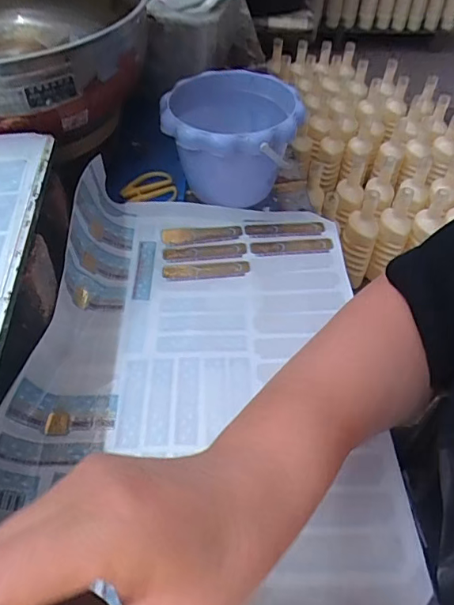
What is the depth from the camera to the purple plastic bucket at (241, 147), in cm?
57.0
